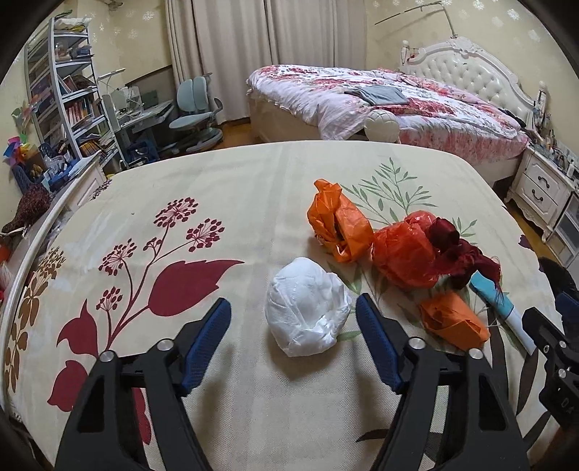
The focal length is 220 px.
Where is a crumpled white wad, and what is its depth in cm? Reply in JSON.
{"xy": [308, 305], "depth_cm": 10.8}
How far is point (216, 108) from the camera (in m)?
2.042
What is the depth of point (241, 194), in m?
0.240
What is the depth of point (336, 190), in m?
0.160
